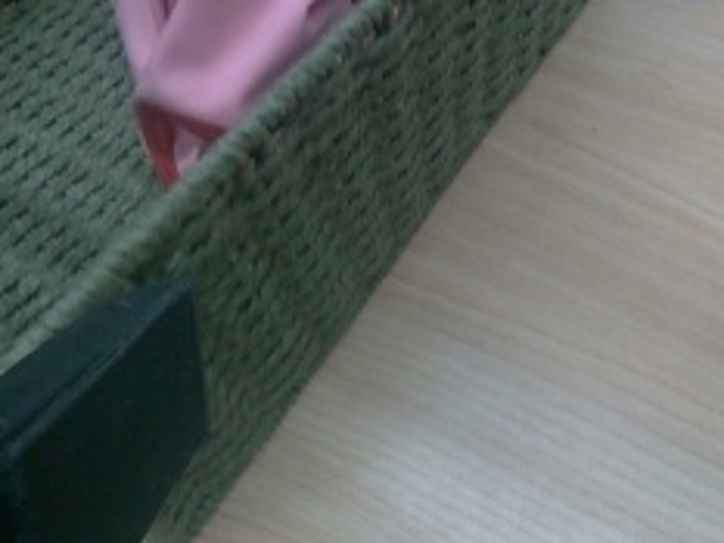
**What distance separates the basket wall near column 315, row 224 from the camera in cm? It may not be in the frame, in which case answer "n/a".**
Approximately 19.7 centimeters.

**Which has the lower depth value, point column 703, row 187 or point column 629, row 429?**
Point column 629, row 429.

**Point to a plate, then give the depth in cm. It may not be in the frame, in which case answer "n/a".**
n/a

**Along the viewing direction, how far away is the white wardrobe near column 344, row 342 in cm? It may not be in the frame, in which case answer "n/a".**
n/a

